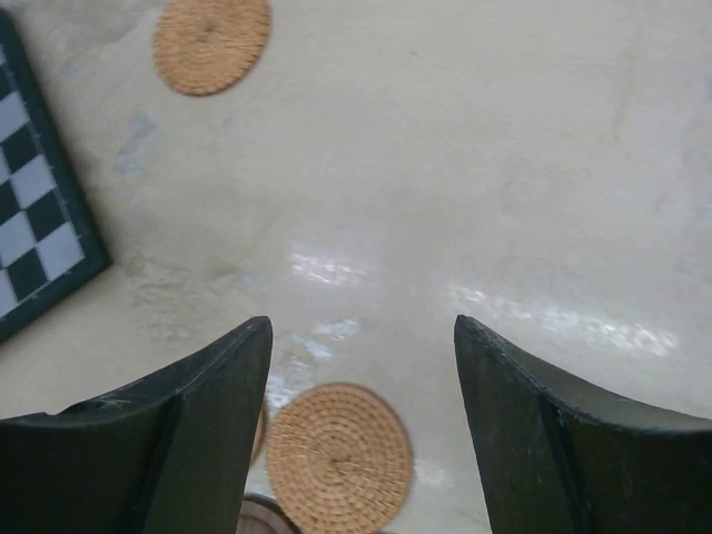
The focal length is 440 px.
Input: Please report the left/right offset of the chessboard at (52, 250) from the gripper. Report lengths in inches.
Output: left by 9.8 inches
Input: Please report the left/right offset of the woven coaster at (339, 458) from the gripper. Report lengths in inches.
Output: left by 0.6 inches
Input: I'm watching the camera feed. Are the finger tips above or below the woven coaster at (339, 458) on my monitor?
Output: above
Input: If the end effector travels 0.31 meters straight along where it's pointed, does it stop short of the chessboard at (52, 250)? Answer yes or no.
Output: no
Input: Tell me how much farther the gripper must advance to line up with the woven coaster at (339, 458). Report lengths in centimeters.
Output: 0.8 centimeters
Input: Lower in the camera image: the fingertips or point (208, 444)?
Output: point (208, 444)
